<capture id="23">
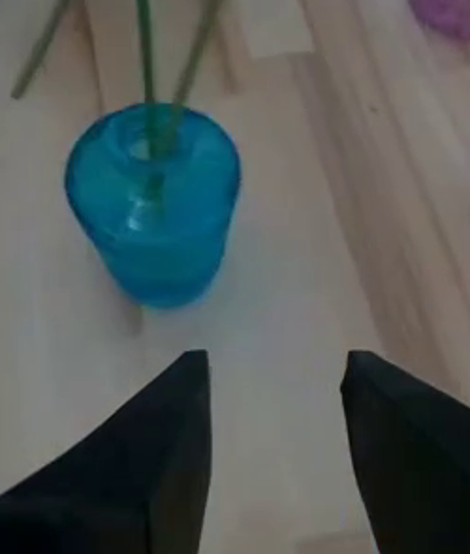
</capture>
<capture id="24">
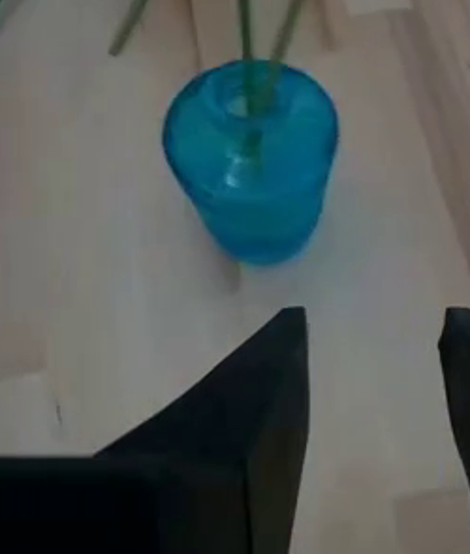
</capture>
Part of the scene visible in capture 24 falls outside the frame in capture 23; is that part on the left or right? left
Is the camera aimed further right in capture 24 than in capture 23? no
